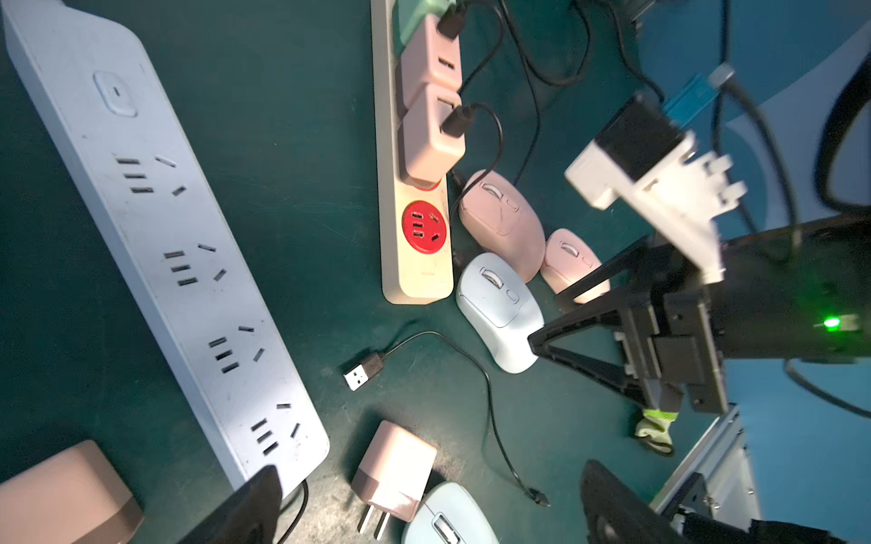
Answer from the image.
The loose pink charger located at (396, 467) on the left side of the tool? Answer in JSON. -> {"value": true}
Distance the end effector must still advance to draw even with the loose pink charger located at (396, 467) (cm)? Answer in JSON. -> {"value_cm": 6.0}
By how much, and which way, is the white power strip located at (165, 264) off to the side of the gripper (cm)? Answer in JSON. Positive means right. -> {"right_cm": -11.9}
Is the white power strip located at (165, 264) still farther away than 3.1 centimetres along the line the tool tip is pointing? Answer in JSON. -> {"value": true}
